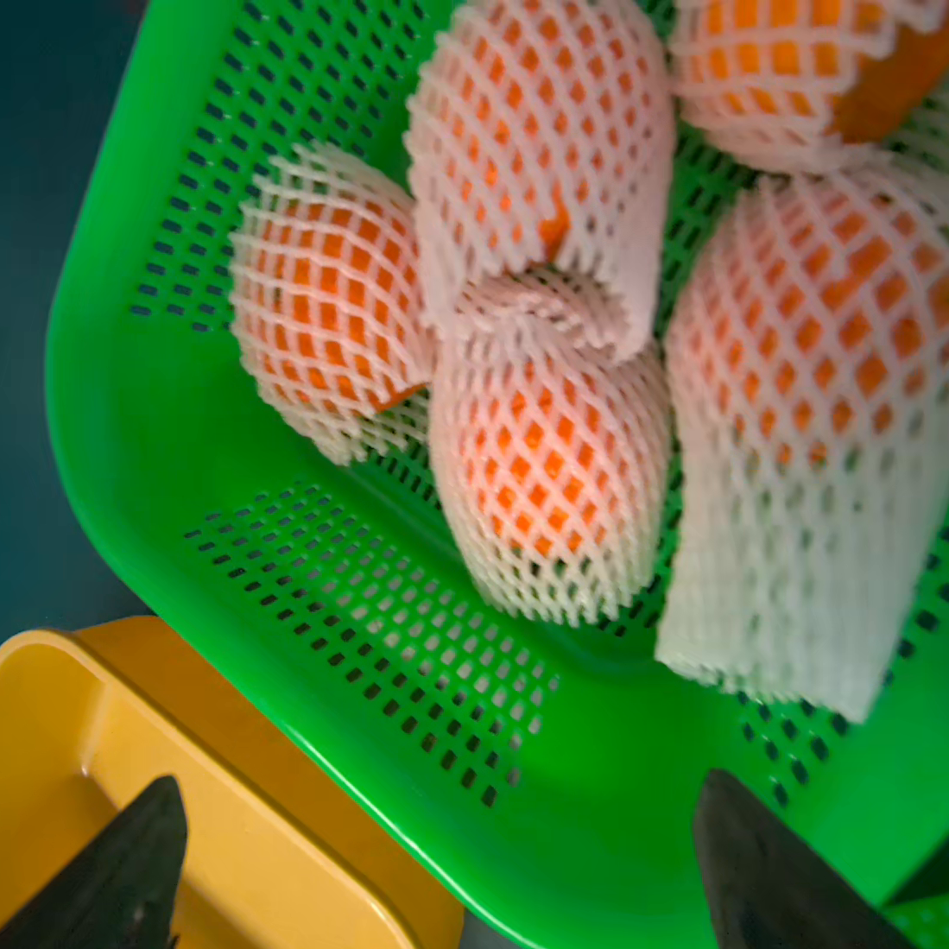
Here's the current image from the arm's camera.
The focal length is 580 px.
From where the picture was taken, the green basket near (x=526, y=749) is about 176 millimeters away.
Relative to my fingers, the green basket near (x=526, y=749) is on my right.
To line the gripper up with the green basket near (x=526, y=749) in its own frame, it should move 29 millimeters to the right and 57 millimeters down.
